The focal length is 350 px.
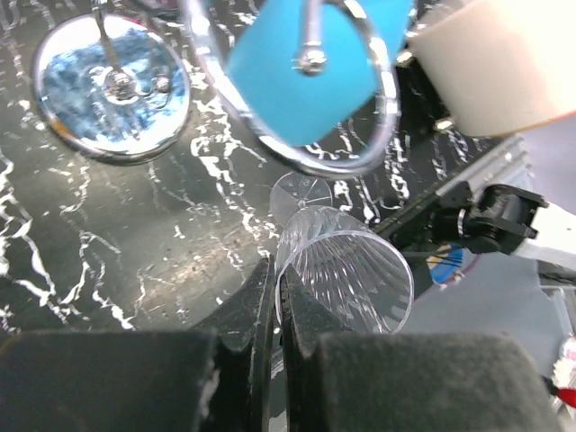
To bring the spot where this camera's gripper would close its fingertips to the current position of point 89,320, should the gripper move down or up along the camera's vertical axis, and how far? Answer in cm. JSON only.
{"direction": "down", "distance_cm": 8.2}

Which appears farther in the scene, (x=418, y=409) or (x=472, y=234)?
(x=472, y=234)

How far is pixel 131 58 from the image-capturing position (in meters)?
0.342

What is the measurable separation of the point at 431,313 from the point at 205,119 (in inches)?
18.03

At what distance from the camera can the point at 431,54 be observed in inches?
17.95

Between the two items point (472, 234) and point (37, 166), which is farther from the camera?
point (472, 234)

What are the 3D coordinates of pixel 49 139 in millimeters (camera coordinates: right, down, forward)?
(-219, -75, 328)

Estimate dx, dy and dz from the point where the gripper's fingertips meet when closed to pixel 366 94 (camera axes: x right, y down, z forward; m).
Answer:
(0.049, -0.088, 0.047)

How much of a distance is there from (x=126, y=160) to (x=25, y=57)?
0.407 ft

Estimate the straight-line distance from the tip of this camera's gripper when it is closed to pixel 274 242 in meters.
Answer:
0.289

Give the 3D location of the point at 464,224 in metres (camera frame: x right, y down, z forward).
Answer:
(0.251, 0.008, 0.480)

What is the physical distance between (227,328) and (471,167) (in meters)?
0.649

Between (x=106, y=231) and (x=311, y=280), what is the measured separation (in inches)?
10.39

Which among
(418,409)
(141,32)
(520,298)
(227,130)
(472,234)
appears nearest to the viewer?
(418,409)

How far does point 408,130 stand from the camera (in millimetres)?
546

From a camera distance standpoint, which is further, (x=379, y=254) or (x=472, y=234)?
(x=472, y=234)

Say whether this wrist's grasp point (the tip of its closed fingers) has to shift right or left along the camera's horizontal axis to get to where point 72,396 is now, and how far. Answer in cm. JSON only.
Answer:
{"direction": "left", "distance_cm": 1.6}

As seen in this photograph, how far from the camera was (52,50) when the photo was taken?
1.026 feet

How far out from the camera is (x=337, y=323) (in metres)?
0.081

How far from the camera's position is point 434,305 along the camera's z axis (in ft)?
1.882

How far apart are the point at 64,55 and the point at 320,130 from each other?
26.2 centimetres

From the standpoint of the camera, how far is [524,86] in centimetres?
40.2

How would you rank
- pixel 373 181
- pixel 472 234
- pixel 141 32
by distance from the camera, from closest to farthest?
pixel 141 32, pixel 472 234, pixel 373 181

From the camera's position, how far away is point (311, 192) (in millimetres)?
464

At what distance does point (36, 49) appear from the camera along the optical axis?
0.323 meters

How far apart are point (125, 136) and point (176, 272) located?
0.150 meters

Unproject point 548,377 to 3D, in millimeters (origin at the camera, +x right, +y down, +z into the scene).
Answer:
(565, 337, 737)
